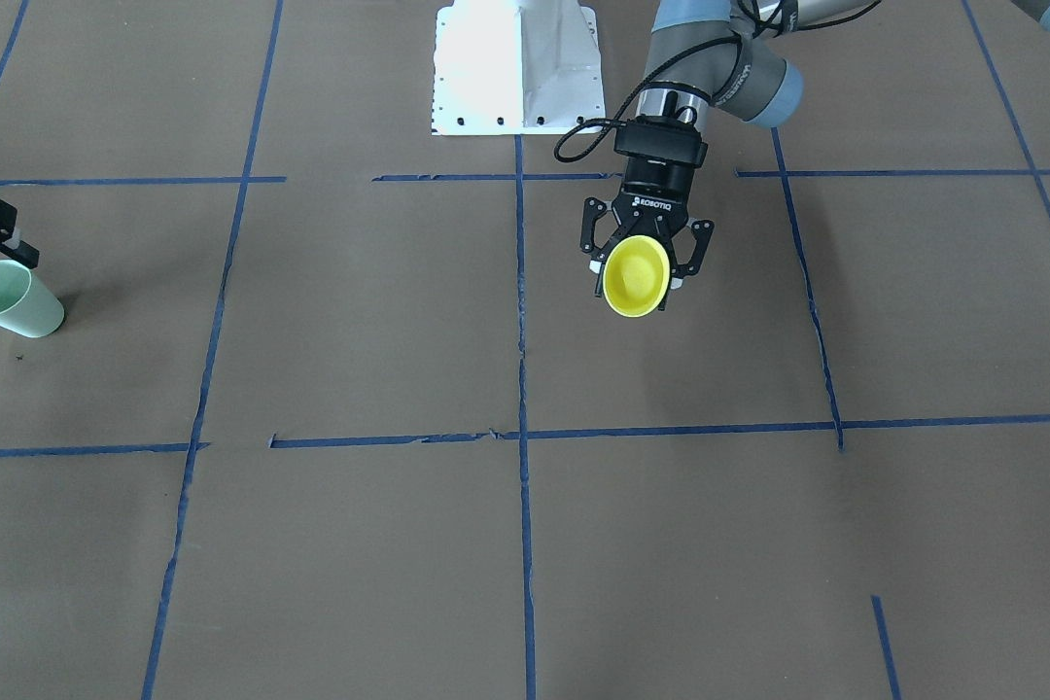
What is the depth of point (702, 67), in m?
0.684
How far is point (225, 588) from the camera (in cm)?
74.9
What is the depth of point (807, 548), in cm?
79.3
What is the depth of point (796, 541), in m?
0.799
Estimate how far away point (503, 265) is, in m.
0.929
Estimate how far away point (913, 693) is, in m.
0.734
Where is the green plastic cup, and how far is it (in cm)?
(3, 292), 83.2 cm
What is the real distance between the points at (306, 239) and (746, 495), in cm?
67.6
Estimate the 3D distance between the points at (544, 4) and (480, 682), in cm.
85.4
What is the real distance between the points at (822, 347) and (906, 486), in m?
0.203
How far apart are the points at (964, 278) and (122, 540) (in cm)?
114.0
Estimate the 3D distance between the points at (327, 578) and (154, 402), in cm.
32.2
